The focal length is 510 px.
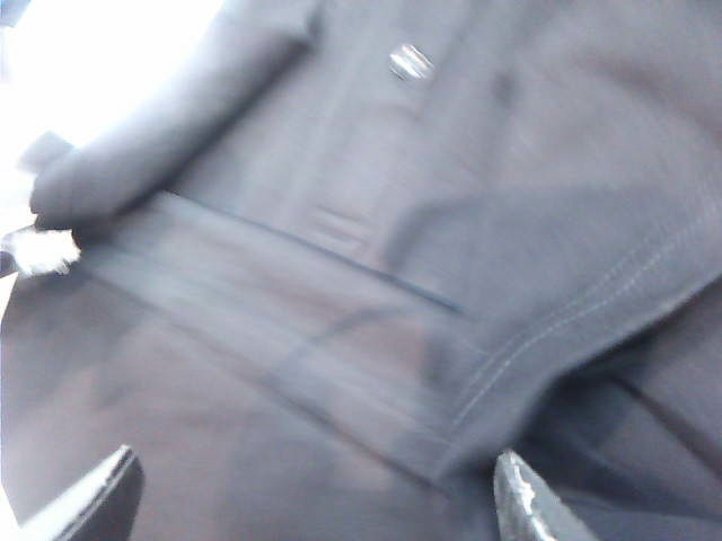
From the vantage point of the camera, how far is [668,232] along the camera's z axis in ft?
0.446

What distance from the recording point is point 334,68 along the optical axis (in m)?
0.236

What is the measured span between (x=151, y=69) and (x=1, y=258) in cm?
18.2

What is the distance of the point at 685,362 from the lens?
125 mm

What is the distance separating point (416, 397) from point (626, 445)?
6.0cm

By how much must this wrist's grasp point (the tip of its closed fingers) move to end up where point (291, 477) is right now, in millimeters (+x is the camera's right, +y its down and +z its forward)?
(-18, 36, 85)

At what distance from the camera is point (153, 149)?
0.925 ft

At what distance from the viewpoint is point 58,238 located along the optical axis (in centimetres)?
25.6

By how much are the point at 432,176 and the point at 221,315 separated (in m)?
0.112

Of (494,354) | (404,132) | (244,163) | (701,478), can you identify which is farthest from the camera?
(244,163)

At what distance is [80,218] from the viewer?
282 mm

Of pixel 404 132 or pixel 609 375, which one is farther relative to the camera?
pixel 404 132

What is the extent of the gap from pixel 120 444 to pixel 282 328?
10.8cm

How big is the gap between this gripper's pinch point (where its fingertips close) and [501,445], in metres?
0.066

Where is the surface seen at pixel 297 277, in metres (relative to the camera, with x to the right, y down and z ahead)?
(-0.028, 0.004, 0.208)

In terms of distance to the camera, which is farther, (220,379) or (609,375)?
(220,379)

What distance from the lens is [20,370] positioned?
1.063ft

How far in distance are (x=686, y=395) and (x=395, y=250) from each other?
97mm

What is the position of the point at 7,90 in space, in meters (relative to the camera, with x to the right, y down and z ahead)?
(-0.333, -0.165, 0.473)

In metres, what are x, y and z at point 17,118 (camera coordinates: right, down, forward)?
(-0.334, -0.143, 0.490)

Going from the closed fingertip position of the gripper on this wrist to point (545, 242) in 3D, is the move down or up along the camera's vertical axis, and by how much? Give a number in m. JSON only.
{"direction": "up", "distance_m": 0.045}

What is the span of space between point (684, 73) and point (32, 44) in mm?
542

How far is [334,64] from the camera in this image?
23.6cm

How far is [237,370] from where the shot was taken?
0.696ft

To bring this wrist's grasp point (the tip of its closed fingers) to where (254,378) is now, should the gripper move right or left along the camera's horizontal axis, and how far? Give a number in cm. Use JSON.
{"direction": "left", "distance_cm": 3.6}

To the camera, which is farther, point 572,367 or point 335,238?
point 335,238

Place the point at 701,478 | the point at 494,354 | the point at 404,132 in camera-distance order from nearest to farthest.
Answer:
the point at 701,478
the point at 494,354
the point at 404,132
